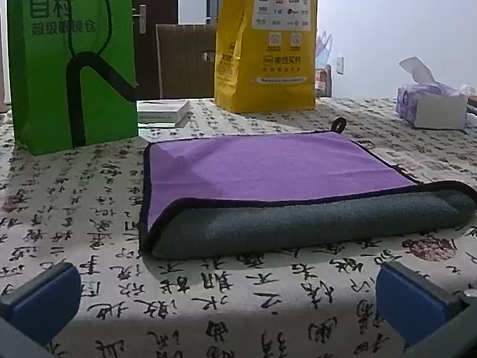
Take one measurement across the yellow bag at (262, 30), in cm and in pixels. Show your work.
Real size ≈ 19.2 cm
Edges: (217, 29), (315, 32)
Apparent size = √((315 - 217)² + (32 - 29)²) = 98 px
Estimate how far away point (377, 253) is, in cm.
33.4
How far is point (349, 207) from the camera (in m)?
0.363
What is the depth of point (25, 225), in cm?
37.7
